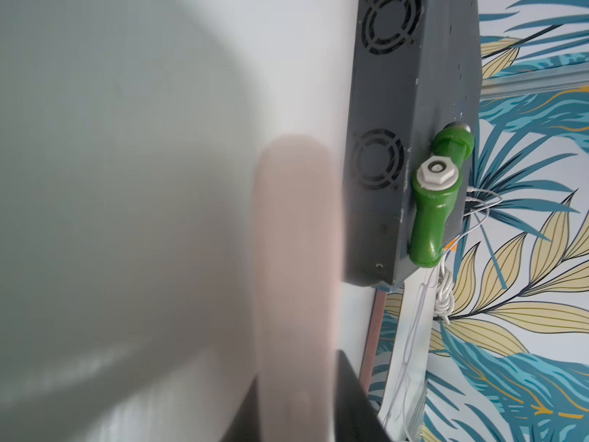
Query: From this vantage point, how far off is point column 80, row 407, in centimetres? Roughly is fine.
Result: 7 centimetres
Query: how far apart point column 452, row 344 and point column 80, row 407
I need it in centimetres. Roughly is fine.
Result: 80 centimetres
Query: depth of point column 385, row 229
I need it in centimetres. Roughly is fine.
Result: 16 centimetres
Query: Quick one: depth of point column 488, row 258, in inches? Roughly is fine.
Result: 24 inches
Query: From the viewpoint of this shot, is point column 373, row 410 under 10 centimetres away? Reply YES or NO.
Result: YES
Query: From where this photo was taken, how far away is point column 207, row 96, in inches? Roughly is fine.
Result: 3 inches
